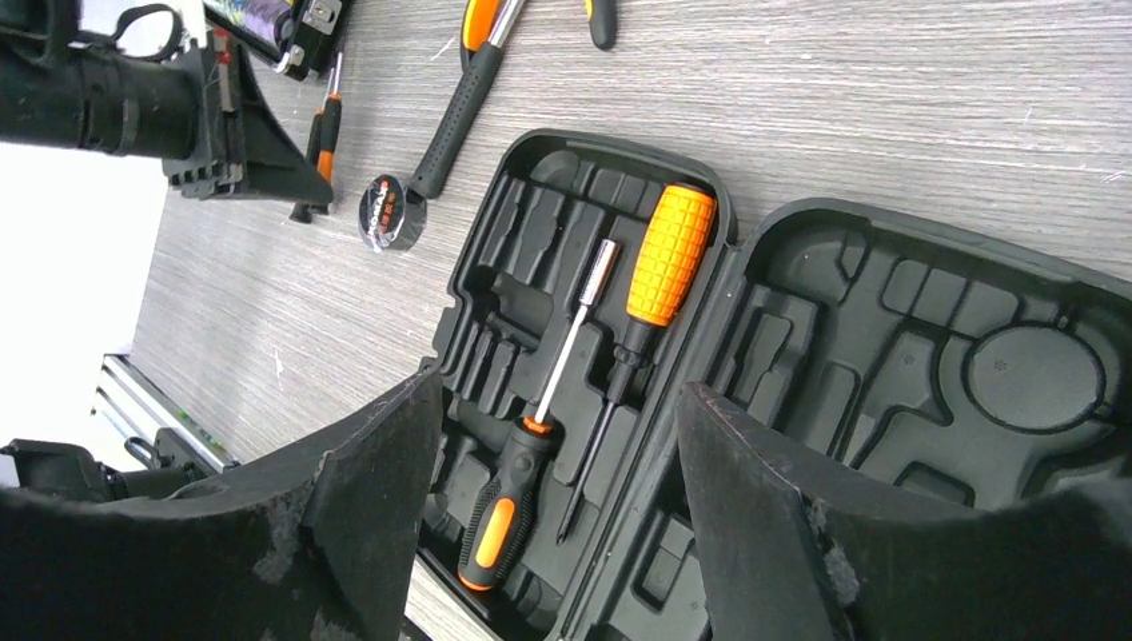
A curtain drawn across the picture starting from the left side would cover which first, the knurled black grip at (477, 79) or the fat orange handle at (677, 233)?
the knurled black grip
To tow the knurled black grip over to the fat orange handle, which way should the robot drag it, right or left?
right
